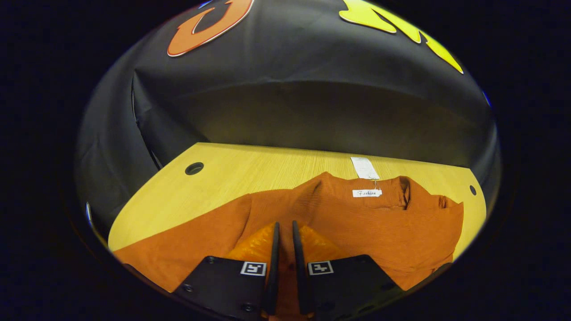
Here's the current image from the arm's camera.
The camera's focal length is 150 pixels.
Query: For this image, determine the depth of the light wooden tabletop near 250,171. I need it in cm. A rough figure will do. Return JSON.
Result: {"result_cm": 30}
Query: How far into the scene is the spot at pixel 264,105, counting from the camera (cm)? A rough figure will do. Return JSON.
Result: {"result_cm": 27}
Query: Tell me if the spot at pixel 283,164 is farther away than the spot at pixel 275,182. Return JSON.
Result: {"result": true}
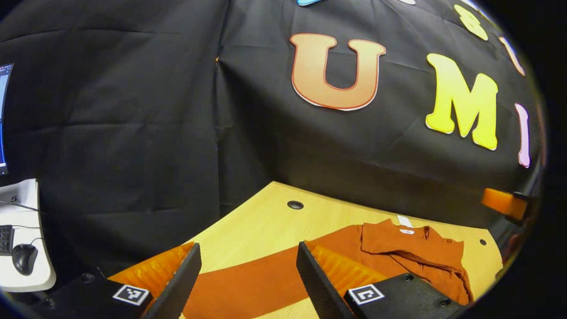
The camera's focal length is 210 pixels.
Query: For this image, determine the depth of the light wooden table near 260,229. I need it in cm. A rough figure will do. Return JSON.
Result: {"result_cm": 46}
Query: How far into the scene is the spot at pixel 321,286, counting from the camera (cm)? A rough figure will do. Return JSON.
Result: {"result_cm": 9}
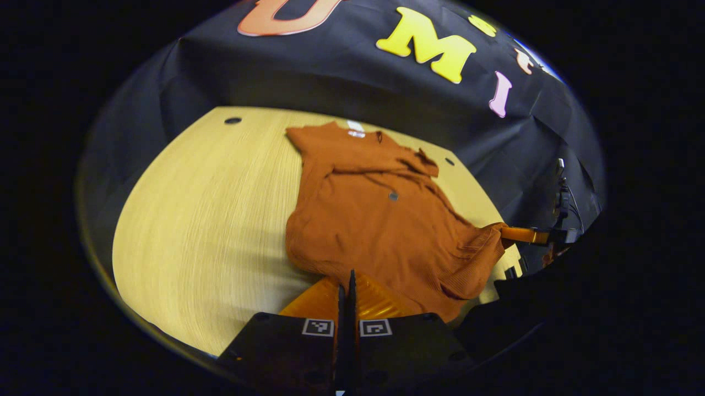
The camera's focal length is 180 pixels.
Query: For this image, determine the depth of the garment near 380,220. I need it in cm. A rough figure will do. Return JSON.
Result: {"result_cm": 32}
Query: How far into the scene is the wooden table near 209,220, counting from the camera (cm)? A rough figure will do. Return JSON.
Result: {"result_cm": 21}
